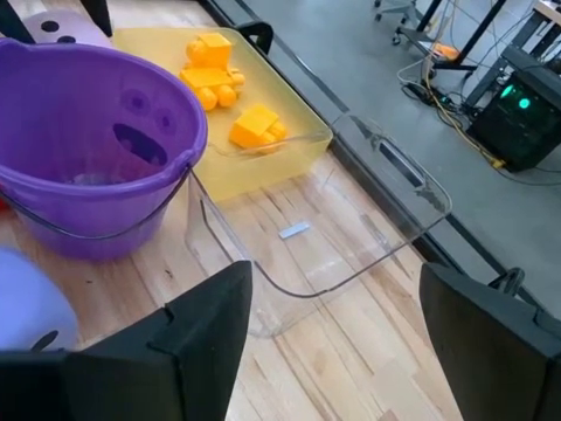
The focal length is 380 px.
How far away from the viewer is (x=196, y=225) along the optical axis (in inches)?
14.61

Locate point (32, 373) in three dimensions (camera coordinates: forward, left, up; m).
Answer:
(0.037, 0.023, -0.015)

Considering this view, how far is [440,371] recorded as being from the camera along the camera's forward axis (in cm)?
39.2

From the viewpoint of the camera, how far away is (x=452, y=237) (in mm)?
1922

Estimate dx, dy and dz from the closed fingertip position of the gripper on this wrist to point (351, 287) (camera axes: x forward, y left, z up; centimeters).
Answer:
(32.0, -6.4, -6.8)

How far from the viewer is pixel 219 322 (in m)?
0.078

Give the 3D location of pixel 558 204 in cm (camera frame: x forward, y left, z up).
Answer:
(249.6, -191.1, 4.5)

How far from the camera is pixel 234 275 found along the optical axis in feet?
0.312

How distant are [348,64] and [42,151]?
2.822 m

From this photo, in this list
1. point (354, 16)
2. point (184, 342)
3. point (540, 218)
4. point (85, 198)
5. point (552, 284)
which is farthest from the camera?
point (354, 16)

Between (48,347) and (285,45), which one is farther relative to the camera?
(285,45)

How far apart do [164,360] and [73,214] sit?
9.40 inches

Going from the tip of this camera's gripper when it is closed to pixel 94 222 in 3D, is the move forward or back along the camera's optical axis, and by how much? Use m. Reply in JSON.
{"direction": "forward", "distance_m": 0.166}

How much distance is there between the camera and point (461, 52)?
3.093 m

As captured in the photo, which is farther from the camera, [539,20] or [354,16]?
[354,16]

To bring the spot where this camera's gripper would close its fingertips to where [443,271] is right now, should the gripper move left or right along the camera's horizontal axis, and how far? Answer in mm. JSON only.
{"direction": "right", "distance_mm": 25}

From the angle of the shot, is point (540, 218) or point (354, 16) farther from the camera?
point (354, 16)

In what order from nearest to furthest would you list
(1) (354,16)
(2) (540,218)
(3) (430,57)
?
1. (2) (540,218)
2. (3) (430,57)
3. (1) (354,16)

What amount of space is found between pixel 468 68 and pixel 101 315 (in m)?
3.512

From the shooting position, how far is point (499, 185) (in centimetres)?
241.7

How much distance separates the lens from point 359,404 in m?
0.346

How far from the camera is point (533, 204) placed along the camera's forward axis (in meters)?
2.393

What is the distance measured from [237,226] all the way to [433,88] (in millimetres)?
3023

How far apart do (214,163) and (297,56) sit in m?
2.515

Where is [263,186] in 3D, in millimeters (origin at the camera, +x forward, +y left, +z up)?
(485, 21, 30)

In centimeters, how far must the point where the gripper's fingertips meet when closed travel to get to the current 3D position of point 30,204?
23.5

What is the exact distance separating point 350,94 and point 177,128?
2.409 meters
